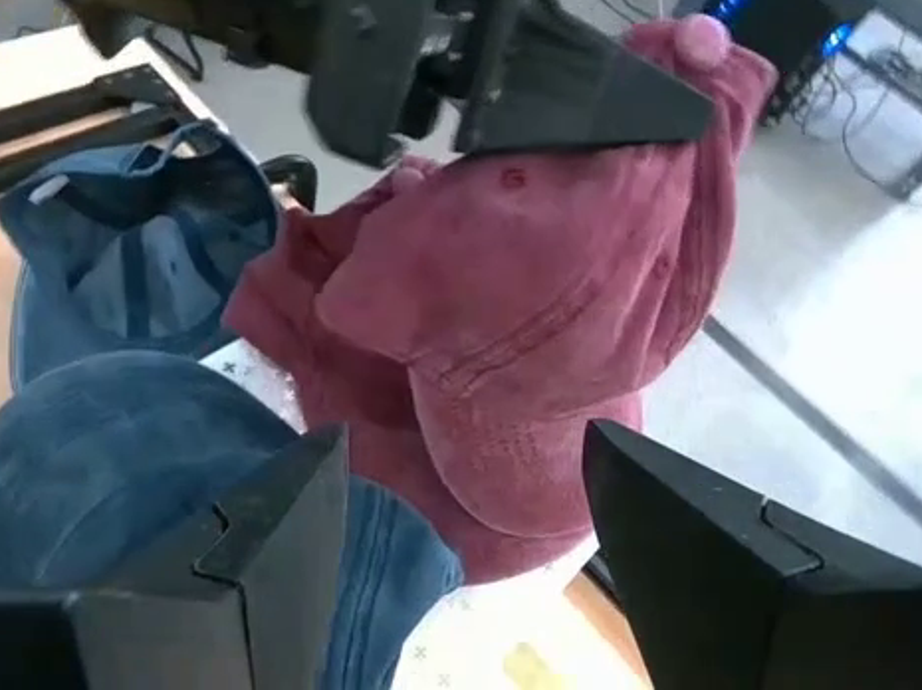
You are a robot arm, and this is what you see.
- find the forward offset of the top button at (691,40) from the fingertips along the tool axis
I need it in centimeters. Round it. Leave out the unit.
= 11
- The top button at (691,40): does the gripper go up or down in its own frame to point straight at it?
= up
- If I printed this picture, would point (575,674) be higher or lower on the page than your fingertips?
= lower
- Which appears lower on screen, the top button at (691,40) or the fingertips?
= the fingertips
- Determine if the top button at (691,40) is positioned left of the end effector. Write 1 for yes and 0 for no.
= 0
